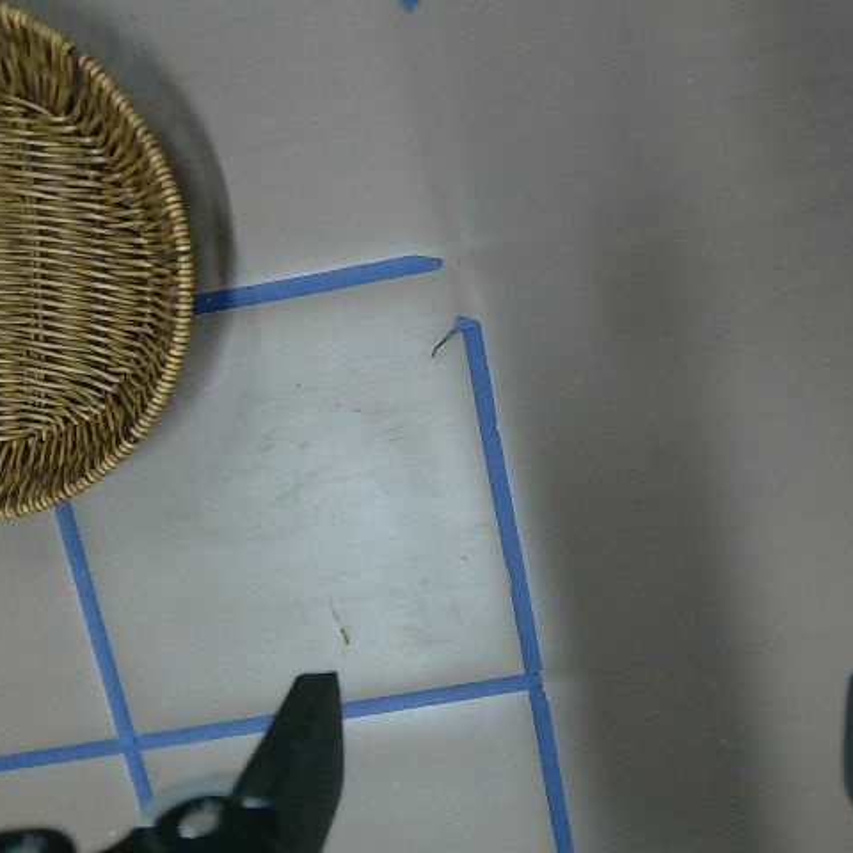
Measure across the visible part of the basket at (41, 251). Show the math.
Actual span: about 21.6 cm
Edge pixels: (64, 38), (64, 500)
Span in pixels = 500 - 38 = 462 px
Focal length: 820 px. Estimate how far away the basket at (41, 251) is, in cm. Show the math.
Distance from the camera = focal length * actual span / span in pixels = 820 * 21.6 / 462 = 38.3 cm
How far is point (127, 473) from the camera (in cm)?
44.4
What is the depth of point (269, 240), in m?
0.422
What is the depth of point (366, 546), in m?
0.449
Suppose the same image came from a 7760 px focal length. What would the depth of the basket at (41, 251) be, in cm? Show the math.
Distance from the camera = focal length * actual span / span in pixels = 7760 * 21.6 / 462 = 362.8 cm
